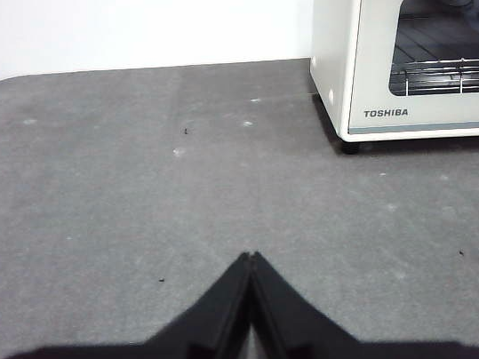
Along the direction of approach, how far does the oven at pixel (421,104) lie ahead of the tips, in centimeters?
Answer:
27.6 centimeters
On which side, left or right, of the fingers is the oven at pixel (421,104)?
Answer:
right
